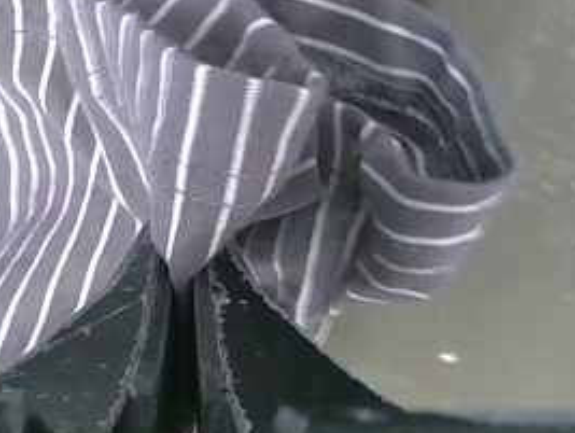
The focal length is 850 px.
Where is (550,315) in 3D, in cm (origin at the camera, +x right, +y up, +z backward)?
(5.3, -2.0, -18.1)

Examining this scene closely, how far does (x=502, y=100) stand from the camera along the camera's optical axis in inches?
6.42

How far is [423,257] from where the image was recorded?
153mm

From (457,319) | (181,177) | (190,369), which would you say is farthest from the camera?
(457,319)

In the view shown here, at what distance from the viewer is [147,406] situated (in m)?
0.076

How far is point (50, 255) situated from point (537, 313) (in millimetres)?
100

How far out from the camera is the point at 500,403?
0.629 feet

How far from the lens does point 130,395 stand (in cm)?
7.7

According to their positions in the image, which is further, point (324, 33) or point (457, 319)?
point (457, 319)

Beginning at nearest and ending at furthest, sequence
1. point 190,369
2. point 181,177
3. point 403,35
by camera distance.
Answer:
point 190,369
point 181,177
point 403,35

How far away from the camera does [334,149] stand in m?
0.151

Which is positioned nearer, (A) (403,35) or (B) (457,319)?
(A) (403,35)

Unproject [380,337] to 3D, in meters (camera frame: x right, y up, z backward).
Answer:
(0.020, -0.026, -0.189)

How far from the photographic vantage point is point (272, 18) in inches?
5.95

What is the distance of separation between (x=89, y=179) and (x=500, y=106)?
0.080 meters

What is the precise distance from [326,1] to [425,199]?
39 millimetres

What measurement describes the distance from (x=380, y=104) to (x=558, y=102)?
0.035 m

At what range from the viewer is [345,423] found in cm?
3.5

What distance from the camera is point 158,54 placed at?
129 mm

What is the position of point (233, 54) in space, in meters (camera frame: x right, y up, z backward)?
(-0.009, 0.027, -0.140)

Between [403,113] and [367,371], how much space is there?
0.217 ft

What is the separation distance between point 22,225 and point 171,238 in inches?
2.38

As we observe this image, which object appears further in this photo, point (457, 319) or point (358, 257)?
point (457, 319)
